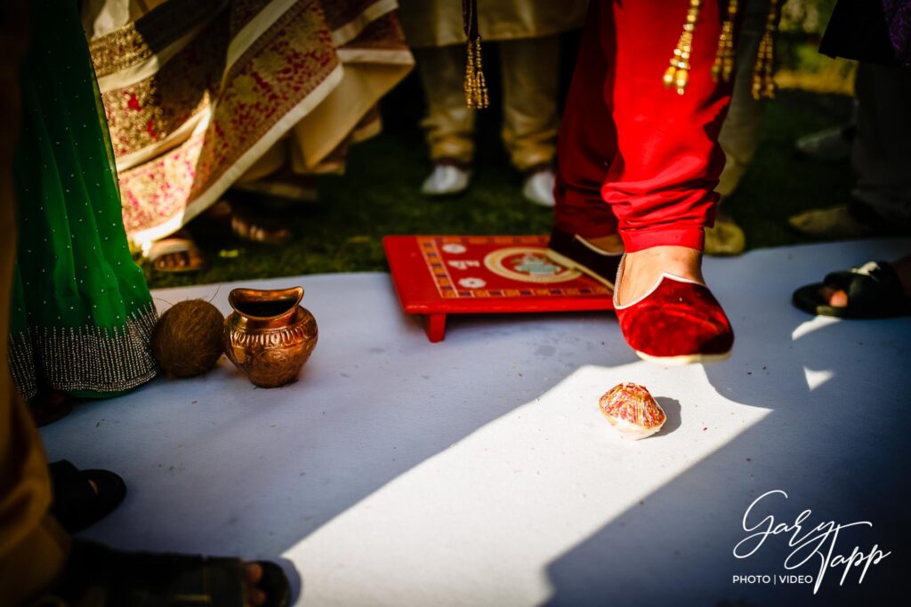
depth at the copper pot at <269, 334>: 1.229 m
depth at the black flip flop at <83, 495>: 1.029 m
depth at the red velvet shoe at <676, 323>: 1.171 m
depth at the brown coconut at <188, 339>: 1.265 m
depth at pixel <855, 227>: 1.878 m
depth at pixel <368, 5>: 1.673 m
